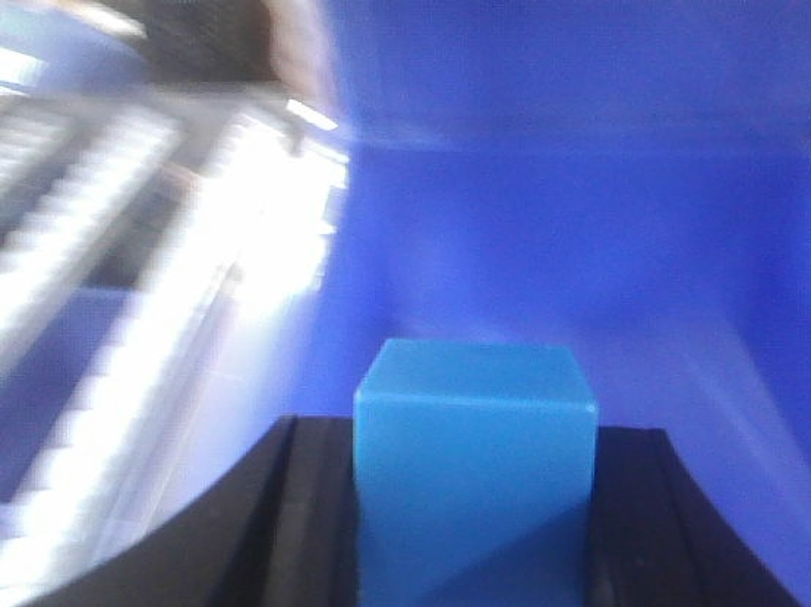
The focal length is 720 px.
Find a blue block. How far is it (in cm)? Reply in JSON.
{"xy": [476, 435], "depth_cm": 10.1}
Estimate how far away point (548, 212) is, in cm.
55.6
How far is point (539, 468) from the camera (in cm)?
10.2
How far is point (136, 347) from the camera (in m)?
0.595
